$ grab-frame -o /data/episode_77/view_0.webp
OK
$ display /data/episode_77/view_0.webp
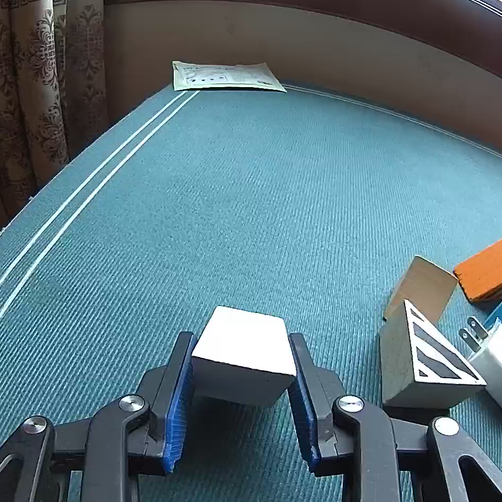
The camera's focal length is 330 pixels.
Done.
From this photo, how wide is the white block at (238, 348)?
roughly 31 mm

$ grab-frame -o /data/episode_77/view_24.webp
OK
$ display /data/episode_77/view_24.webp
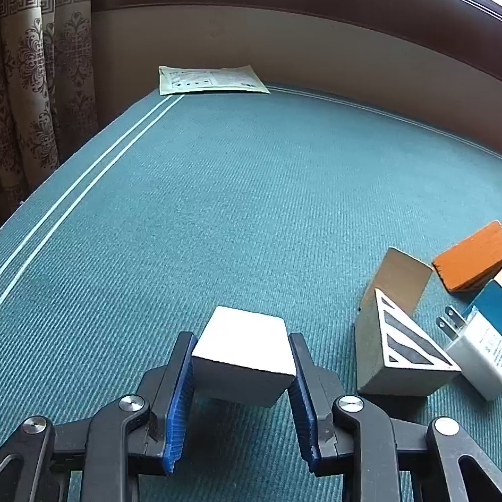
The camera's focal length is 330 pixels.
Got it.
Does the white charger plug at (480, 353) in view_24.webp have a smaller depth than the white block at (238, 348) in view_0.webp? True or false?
false

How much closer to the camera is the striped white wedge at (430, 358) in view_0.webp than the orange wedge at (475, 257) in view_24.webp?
66 mm

